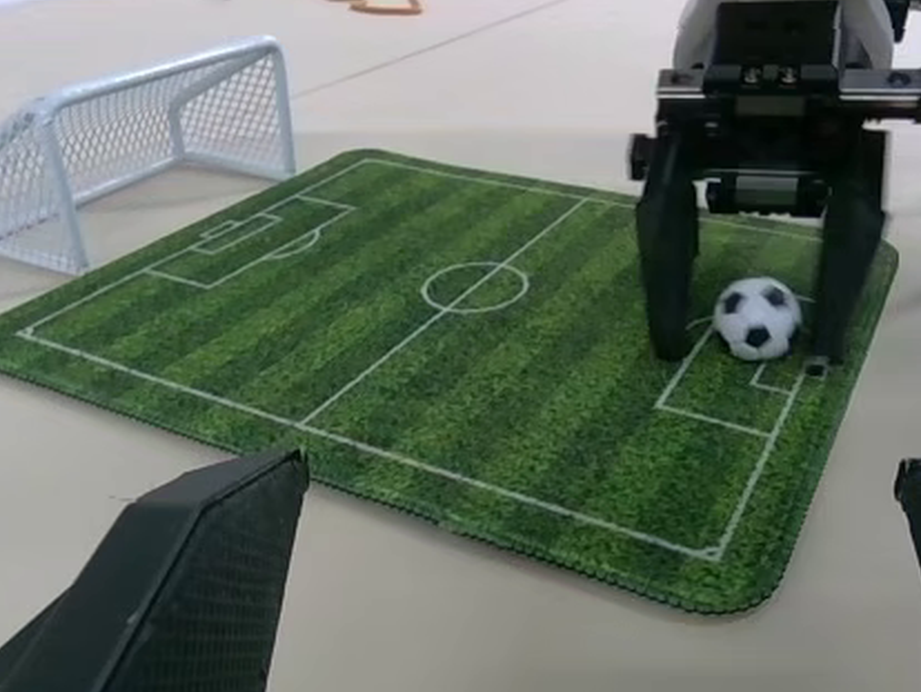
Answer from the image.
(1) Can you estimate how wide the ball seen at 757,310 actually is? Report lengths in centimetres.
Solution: 2.4 cm
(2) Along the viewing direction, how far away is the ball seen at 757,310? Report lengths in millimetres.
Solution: 234 mm
